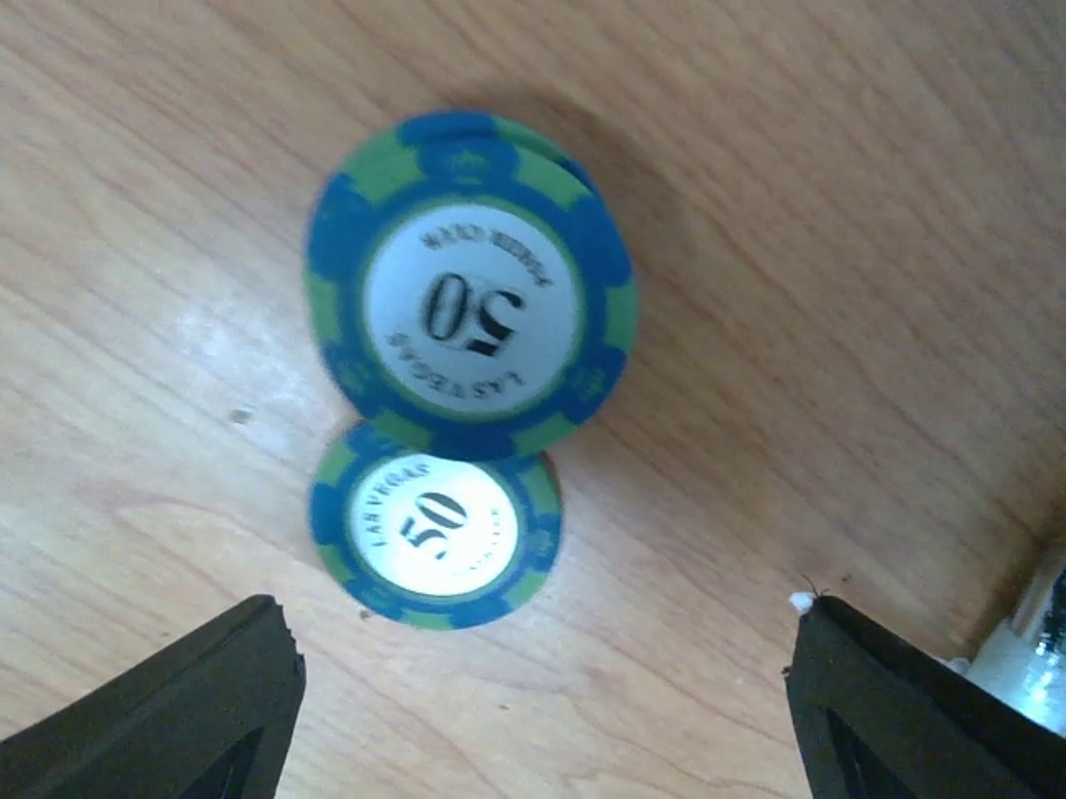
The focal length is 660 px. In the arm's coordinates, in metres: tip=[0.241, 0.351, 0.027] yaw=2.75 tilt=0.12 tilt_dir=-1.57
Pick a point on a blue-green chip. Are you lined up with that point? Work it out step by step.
Blue-green chip: pixel (442, 545)
Going straight down, the gripper lands at: (544, 590)
Gap right in the picture ≈ -0.016 m
Gap up in the picture ≈ 0.009 m
Picture right, in the arm's axes = (cos(yaw), sin(yaw)) = (cos(2.75), sin(2.75)) = (-0.924, 0.382)
Picture up, in the arm's axes = (-sin(yaw), cos(yaw)) = (-0.382, -0.924)
Move = gap right × picture right + gap up × picture up = -0.016 × (-0.924, 0.382) + 0.009 × (-0.382, -0.924) = (0.011, -0.014) m
New position = tip + move = (0.241, 0.351) + (0.011, -0.014) = (0.252, 0.337) m
Distance to move = √(0.011² + (-0.014)²) = 0.018 m
Lined up (within 0.02 m)? 0.018 < 0.02, so yes
